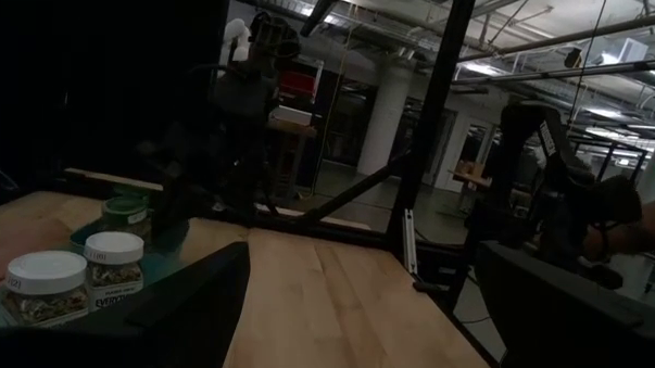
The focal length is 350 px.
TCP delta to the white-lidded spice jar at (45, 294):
8.3 inches to the left; 3.5 inches down; 4.2 inches forward
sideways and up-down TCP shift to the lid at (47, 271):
8.4 inches to the left; 3.0 inches down
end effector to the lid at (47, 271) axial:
4.6 inches
